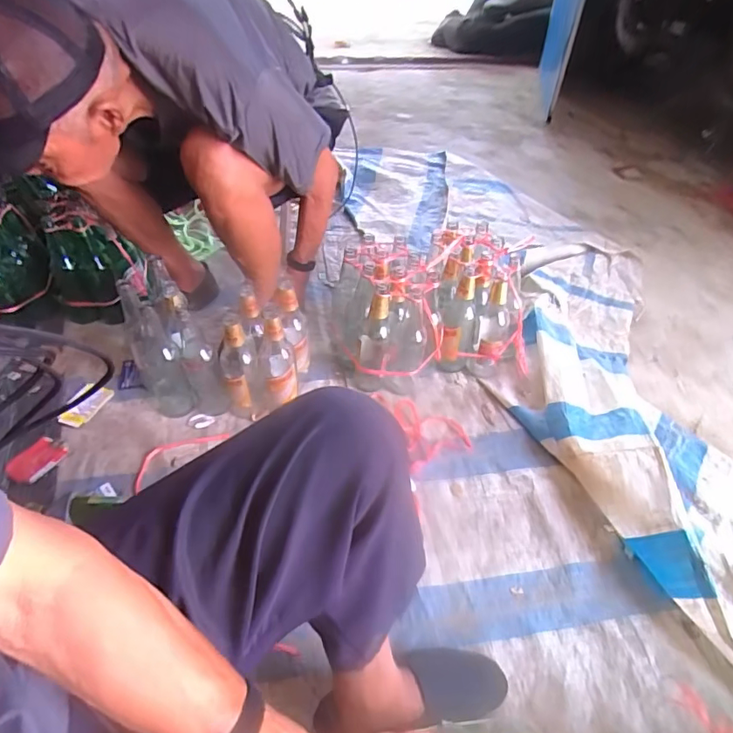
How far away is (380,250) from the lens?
1051mm

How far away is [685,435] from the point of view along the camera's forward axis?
102.7cm

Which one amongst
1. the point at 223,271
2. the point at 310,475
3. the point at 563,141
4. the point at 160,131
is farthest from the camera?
the point at 563,141

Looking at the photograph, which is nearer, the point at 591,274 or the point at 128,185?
the point at 128,185

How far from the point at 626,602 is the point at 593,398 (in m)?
0.428

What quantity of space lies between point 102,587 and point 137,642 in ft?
0.137

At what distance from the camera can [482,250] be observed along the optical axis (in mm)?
1082

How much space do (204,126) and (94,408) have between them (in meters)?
0.606

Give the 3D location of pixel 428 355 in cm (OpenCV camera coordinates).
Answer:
(13.6, -2.4, 108.9)

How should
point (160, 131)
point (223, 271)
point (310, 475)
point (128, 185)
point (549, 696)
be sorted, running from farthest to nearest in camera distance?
point (223, 271)
point (128, 185)
point (160, 131)
point (549, 696)
point (310, 475)

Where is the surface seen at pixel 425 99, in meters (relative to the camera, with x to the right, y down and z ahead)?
(0.305, -1.379, 2.586)

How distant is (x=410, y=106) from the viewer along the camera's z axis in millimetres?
2482

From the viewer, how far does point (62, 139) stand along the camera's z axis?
2.089 feet

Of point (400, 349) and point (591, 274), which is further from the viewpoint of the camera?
point (591, 274)

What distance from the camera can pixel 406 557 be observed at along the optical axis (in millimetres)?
494

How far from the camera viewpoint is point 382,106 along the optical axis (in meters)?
2.550

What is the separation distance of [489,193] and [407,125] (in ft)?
2.596

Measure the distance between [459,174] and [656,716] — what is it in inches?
67.61

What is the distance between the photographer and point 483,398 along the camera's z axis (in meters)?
1.114

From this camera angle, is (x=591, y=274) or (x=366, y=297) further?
(x=591, y=274)

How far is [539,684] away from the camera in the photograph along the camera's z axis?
0.698 metres

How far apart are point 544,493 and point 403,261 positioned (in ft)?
1.739

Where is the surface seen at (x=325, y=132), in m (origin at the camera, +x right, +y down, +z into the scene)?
(-0.074, -0.420, 0.896)
